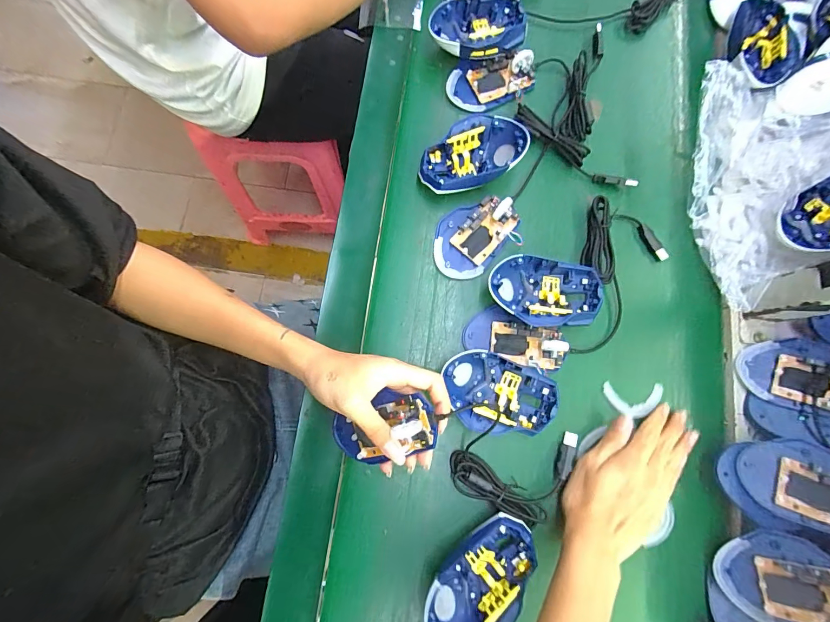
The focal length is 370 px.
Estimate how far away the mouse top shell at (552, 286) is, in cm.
39.8
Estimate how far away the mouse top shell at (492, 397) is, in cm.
37.3
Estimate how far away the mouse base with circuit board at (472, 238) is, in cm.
41.8
